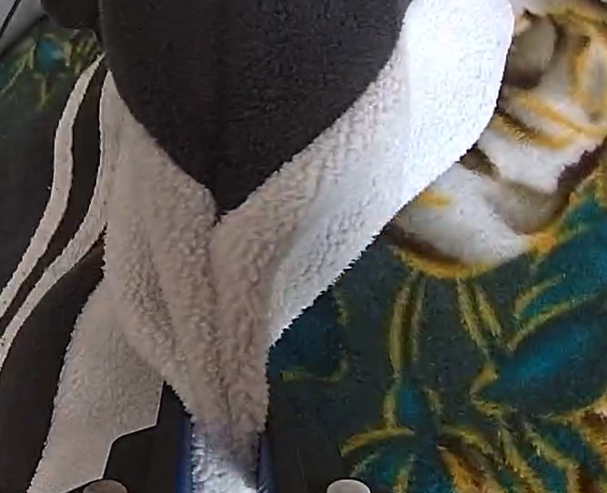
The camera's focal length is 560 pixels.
1. Tell me the distance from the viewpoint to pixel (12, 72). Roughly is fine.
23cm.
2. What's the distance from my viewpoint to pixel (574, 297)? Roughly is fine.
13cm.
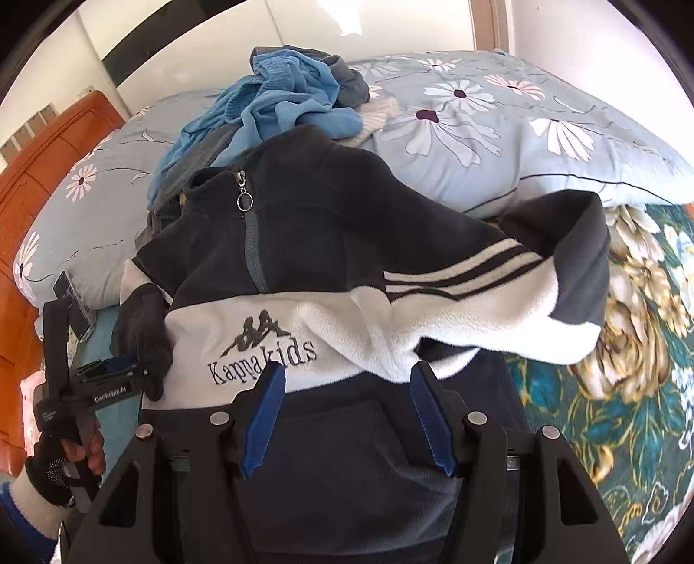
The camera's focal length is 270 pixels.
3. Tell me the distance from the viewpoint to pixel (346, 216). Roughly is fine.
22cm.
4. What's the distance from my viewpoint to pixel (388, 117)? Roughly is fine.
31cm.
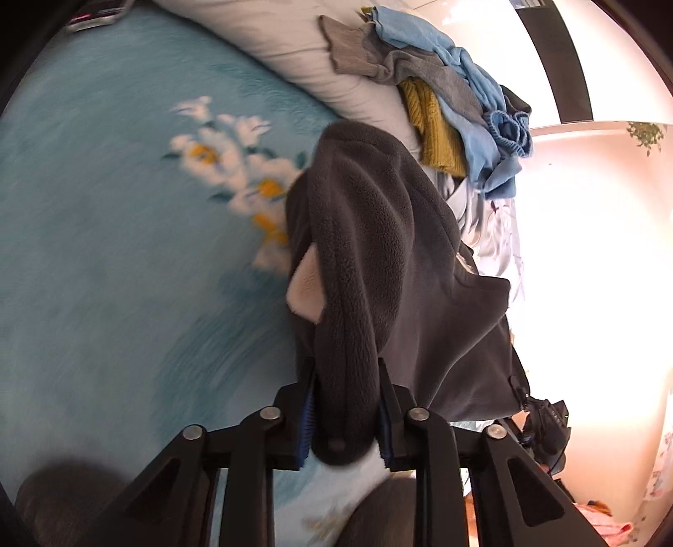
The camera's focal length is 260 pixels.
5. Tell me the distance from the viewpoint to pixel (142, 138). Roughly is fine.
12cm.
6. What's the distance from my viewpoint to pixel (380, 434)? Roughly is fine.
8cm.
